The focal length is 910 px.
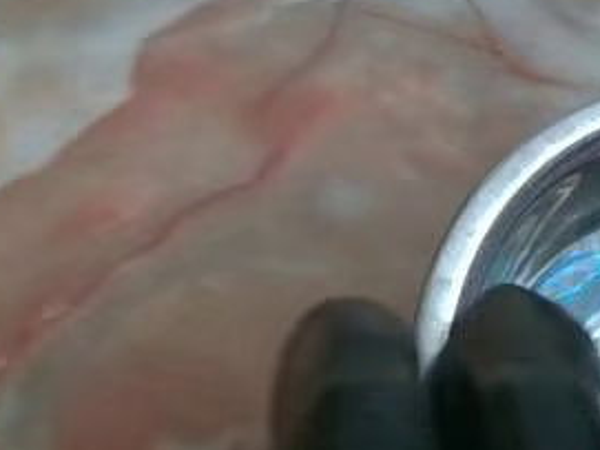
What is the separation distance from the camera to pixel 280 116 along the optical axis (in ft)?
0.71

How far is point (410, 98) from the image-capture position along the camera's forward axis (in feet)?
0.73

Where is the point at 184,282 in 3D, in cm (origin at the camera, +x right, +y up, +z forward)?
(-2.3, -1.2, 18.4)

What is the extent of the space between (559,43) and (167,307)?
0.13 metres

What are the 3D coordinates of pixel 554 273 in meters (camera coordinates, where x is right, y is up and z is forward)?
(0.043, -0.008, 0.147)

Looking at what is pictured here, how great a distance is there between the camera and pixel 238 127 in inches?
8.38

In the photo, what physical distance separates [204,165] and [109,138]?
2.3 cm

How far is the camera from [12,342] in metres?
0.17

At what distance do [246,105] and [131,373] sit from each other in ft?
0.25

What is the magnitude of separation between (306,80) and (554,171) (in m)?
0.11

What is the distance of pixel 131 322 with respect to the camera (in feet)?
0.58

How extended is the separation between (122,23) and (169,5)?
0.01m

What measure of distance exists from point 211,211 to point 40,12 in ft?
0.26

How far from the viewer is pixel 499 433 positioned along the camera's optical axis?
0.07 meters

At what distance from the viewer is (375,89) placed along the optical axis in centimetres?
22.4

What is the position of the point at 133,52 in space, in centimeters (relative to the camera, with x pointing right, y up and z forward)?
(-4.1, 4.3, 22.8)

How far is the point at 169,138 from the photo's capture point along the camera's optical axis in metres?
0.21

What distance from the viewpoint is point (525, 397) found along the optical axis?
7.4cm
